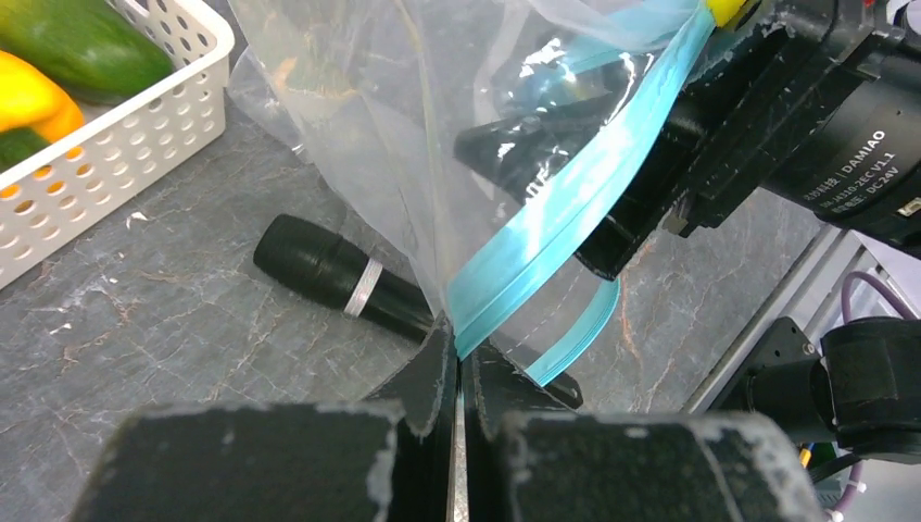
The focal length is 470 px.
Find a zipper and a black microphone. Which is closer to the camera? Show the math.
Zipper: at (565, 207), depth: about 10.9 cm
Black microphone: at (327, 266), depth: about 27.7 cm
Compare the depths: 10.9 < 27.7
Closer: zipper
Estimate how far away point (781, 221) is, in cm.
52.2
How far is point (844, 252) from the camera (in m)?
0.545
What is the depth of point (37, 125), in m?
0.228
